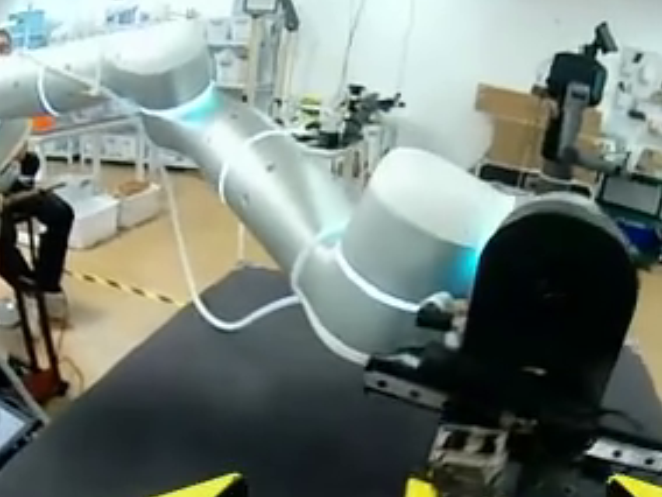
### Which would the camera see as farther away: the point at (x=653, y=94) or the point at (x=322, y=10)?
point at (x=322, y=10)

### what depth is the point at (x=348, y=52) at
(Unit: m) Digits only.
4.14

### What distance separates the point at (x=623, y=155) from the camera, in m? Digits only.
3.38

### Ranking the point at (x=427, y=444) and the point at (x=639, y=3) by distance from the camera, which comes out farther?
point at (x=639, y=3)

